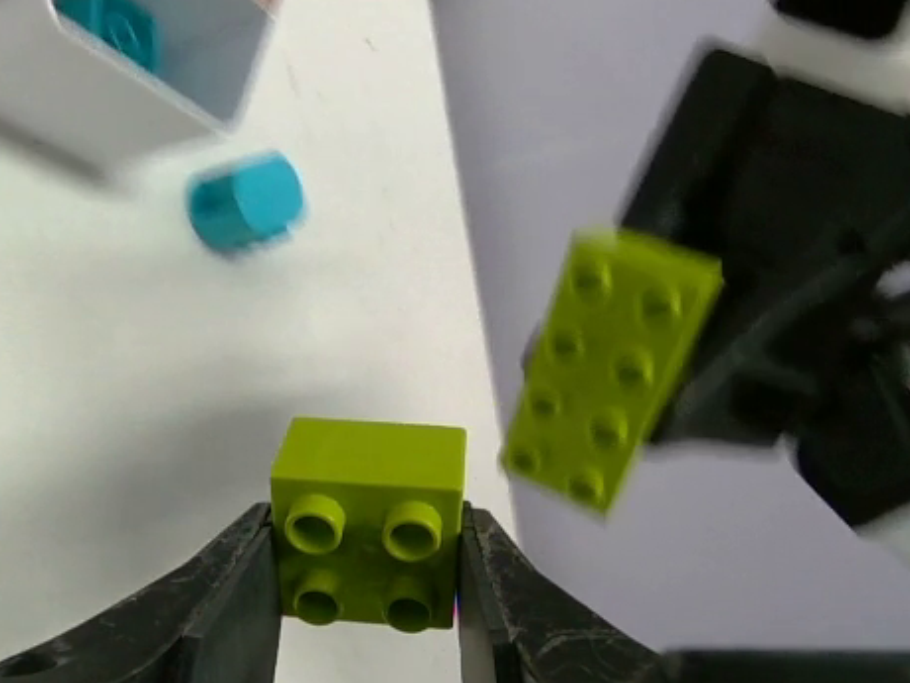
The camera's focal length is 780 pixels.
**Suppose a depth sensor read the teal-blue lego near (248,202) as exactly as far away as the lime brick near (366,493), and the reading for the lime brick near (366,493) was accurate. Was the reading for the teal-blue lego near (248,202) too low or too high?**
too low

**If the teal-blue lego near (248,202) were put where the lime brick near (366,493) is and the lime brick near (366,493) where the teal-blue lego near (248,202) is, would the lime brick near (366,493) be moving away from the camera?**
yes

